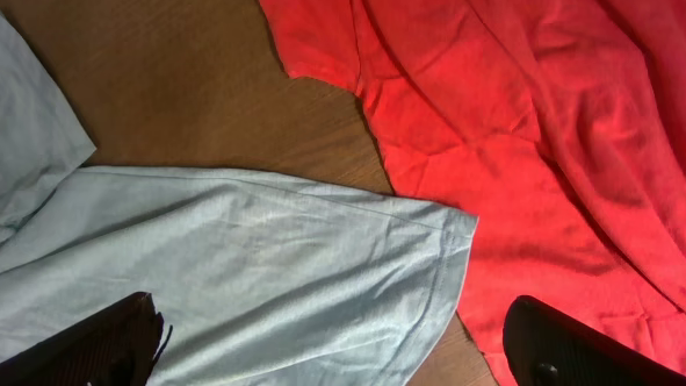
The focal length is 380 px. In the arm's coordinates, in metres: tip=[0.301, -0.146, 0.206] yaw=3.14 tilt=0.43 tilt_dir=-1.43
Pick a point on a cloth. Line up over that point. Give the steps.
Cloth: pixel (524, 71)
Where the gripper would land: (349, 217)
Offset right in the image ≈ 0.133 m
Offset up in the image ≈ 0.114 m
Image right, in the arm's axes = (cos(yaw), sin(yaw)) = (cos(3.14), sin(3.14)) = (-1.000, 0.002)
Image up, in the arm's axes = (-sin(yaw), cos(yaw)) = (-0.002, -1.000)
Move = offset right × image right + offset up × image up = 0.133 × (-1.000, 0.002) + 0.114 × (-0.002, -1.000) = (-0.133, -0.114) m
New position = tip + move = (0.301, -0.146) + (-0.133, -0.114) = (0.168, -0.260) m
Distance to move = √((-0.133)² + (-0.114)²) = 0.175 m
Lined up before the move (within 0.02 m)? 0.175 ≥ 0.02, so no
